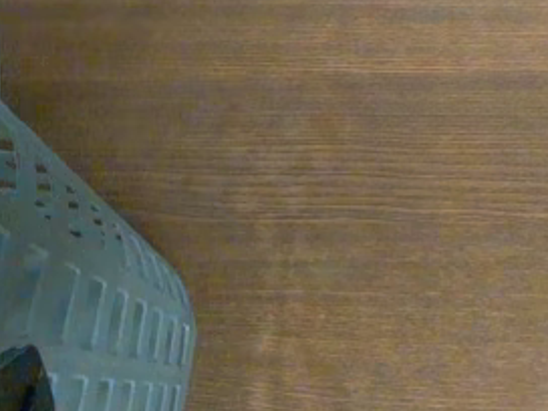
Prompt: Compute the depth difference, the surface at (359, 208) minus the surface at (25, 152).
[A] 10 cm
[B] 20 cm
[C] 5 cm
[D] 2 cm
Response: B

Prompt: Depth to the surface at (7, 138), please.
[A] 21 cm
[B] 5 cm
[C] 10 cm
Response: A

Prompt: Does the surface at (291, 1) appear deeper in the image than the surface at (21, 397)?
[A] Yes
[B] No
Response: A

